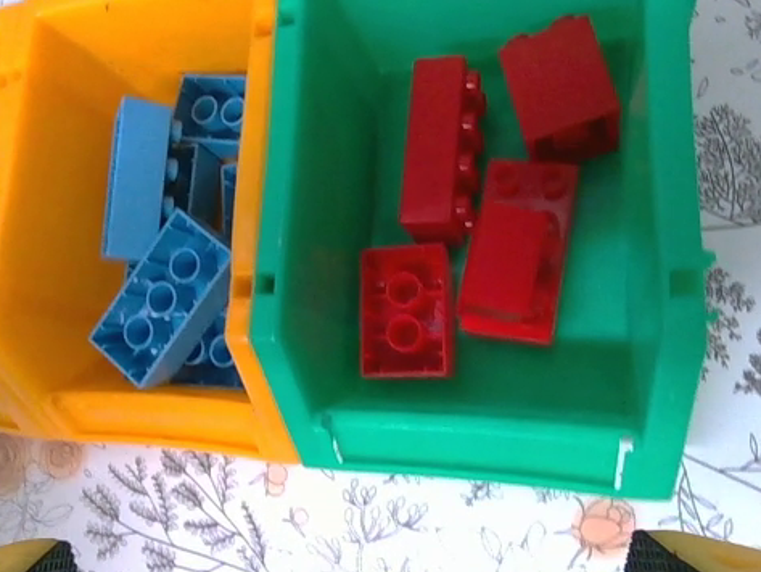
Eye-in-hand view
Input: Judging by the image, how wide do you think the blue brick at x=172, y=297 is?
Output: Best guess: 3.7 cm.
Input: How long is the blue brick at x=172, y=297 at its longest point?
Output: My estimate is 6.3 cm.
Input: At what distance from the camera does the green container appear?
Output: Its depth is about 22.8 cm.
